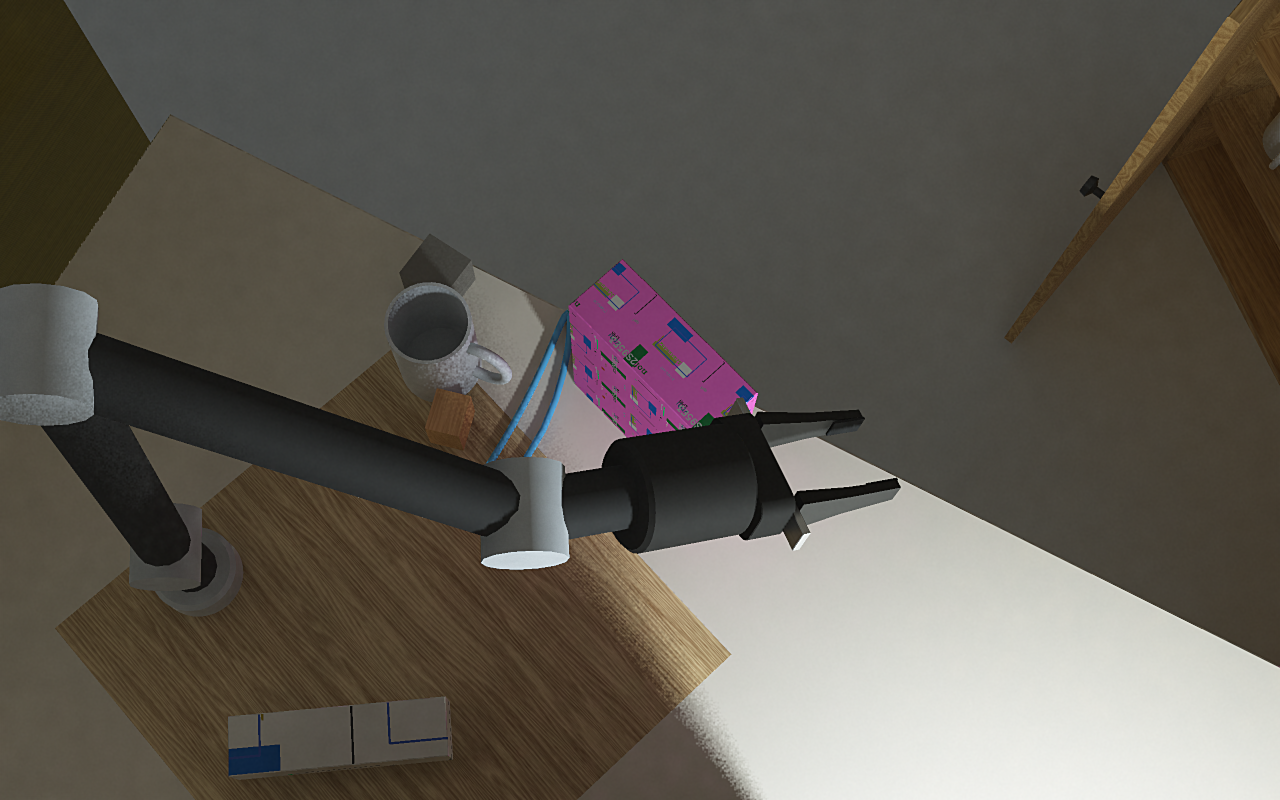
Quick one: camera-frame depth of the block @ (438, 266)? 1.39 m
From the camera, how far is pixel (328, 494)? 1.37 m
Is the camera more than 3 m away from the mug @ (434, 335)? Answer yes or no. No
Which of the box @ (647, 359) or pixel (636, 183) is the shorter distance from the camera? The box @ (647, 359)
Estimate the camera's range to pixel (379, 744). 1.27 m
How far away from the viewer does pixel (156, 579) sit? 1.21 m
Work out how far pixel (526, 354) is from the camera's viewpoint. 1.41 m
